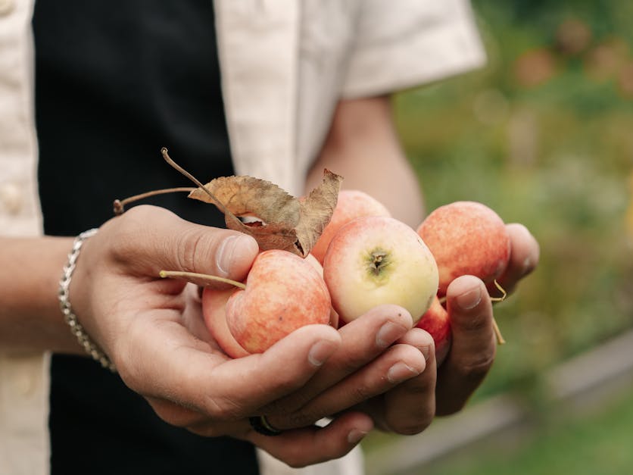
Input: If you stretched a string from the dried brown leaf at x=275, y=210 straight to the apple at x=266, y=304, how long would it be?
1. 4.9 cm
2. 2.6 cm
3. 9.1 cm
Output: 1
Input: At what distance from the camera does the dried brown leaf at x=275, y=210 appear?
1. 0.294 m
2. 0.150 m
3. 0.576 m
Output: 3
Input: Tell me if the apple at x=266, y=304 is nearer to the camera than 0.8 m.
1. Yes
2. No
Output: 1
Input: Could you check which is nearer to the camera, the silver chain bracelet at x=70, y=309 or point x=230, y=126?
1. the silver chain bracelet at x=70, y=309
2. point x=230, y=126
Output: 1
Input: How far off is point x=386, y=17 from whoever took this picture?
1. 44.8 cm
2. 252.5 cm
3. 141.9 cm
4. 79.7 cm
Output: 4
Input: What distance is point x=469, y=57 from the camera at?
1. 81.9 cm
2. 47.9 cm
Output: 1
